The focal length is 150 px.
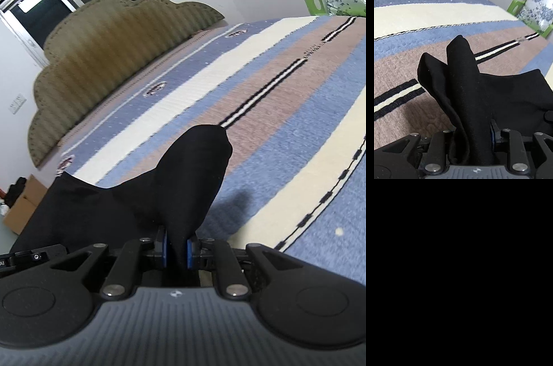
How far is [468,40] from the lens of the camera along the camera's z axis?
0.479 m

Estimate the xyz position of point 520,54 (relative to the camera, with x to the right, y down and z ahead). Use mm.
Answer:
(232, -145, 573)

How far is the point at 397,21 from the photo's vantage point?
1.328 ft

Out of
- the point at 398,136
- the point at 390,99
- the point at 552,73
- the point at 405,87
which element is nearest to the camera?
the point at 398,136

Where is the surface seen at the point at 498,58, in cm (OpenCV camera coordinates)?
(11.5, -10.3, 47.7)

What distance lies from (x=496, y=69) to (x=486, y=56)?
59 mm

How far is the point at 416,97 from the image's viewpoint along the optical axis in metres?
0.260

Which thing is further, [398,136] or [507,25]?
[507,25]

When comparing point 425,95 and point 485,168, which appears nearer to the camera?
point 485,168

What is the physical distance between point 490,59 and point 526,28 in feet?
2.300

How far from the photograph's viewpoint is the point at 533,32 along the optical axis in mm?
947

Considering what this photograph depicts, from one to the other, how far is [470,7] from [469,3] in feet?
0.271

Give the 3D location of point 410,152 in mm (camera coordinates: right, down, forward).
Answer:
(-30, 34, 73)

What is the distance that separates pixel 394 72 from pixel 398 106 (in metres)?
0.081

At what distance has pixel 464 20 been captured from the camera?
59.6 centimetres

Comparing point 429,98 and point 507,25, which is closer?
point 429,98

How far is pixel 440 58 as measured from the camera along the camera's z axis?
0.357 metres

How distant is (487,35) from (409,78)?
41.4cm

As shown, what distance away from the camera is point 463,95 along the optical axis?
12.9cm

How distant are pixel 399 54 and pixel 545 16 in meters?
1.553

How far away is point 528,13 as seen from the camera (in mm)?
1356

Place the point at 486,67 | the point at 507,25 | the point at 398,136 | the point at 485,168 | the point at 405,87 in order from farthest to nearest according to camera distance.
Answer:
the point at 507,25 > the point at 486,67 > the point at 405,87 > the point at 398,136 > the point at 485,168

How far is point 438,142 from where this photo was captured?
85 mm
